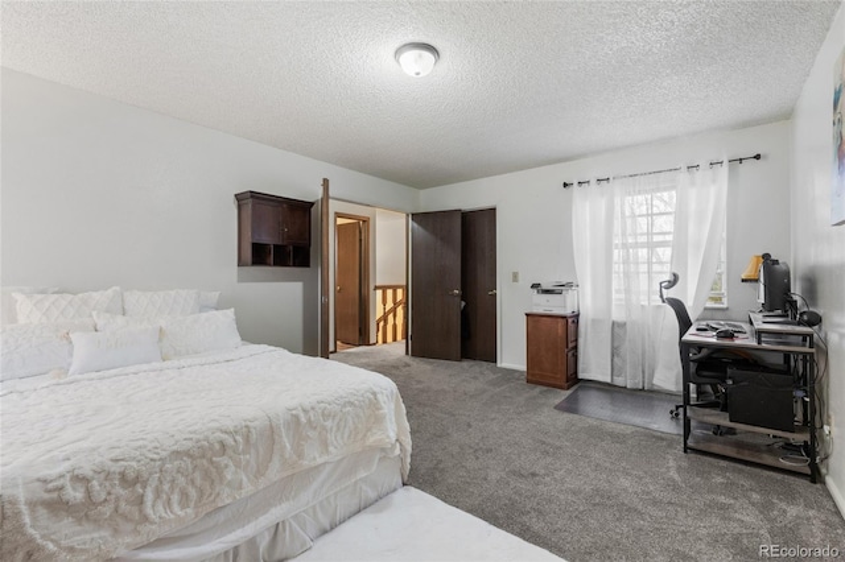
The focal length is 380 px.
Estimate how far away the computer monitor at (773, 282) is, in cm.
247.7
